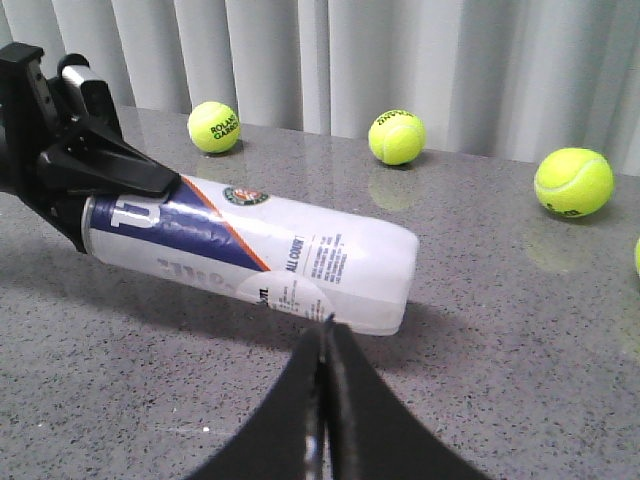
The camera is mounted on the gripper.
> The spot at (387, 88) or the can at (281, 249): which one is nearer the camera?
the can at (281, 249)
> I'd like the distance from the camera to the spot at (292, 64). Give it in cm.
71.9 centimetres
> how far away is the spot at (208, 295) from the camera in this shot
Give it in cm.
40.3 centimetres
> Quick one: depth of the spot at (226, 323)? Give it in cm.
37.2 centimetres
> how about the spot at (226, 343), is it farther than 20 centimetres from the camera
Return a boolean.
true
